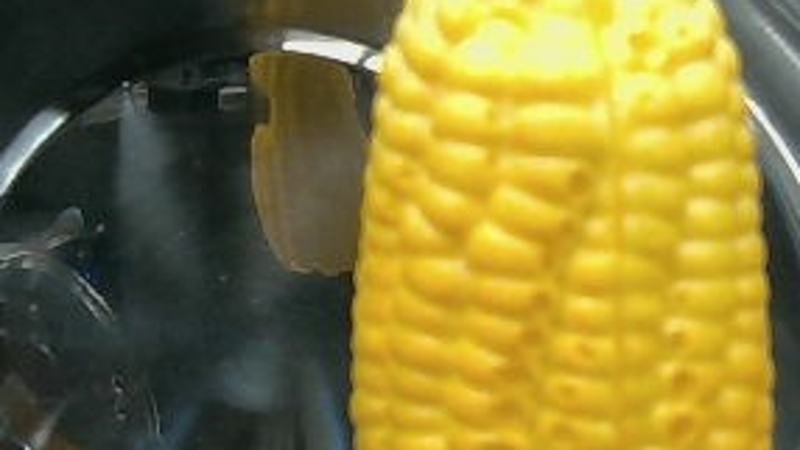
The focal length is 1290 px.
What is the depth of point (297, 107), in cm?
28.2
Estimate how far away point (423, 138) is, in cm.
12.4
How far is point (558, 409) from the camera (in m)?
0.123
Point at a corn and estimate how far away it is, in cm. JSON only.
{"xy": [560, 334], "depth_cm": 12.2}
